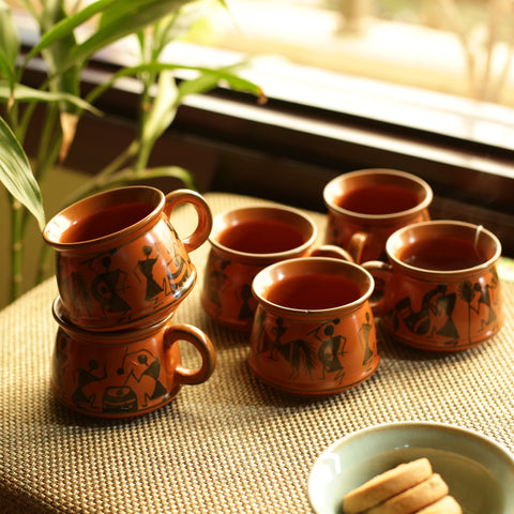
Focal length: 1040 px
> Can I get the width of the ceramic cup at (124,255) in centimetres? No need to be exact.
10 cm
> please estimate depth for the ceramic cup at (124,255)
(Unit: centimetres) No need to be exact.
59 cm
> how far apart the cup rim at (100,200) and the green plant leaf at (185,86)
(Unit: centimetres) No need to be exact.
23 cm
